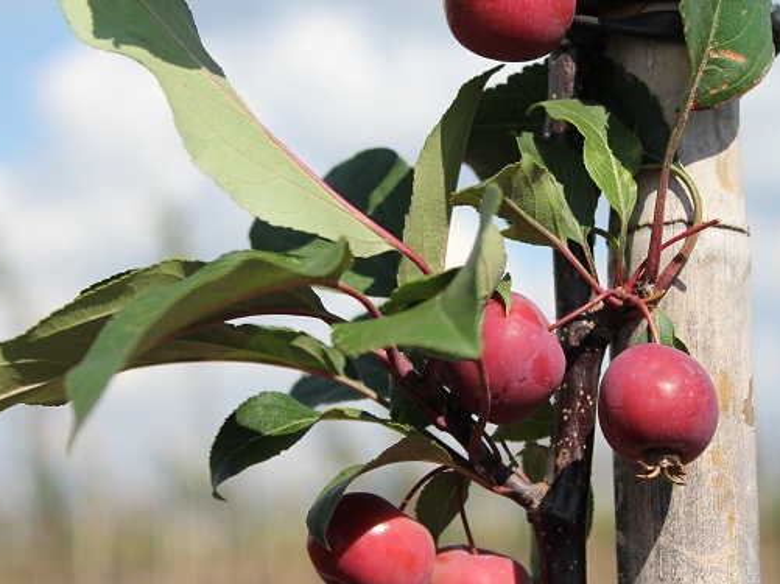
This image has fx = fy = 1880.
<question>I want to know how far the small crab apple near (657,408) is from the camera.</question>
<answer>about 46.3 cm</answer>
<question>The surface at (436,506) or the surface at (643,366), which one's closer?</question>
<answer>the surface at (643,366)</answer>
<question>How far into the scene is the surface at (640,441), counting from the camera?</question>
<answer>about 47.0 cm</answer>
<question>Estimate how far the surface at (436,506) lies from the small crab apple near (657,408) in the physical scene.</question>
<answer>about 10.9 cm</answer>
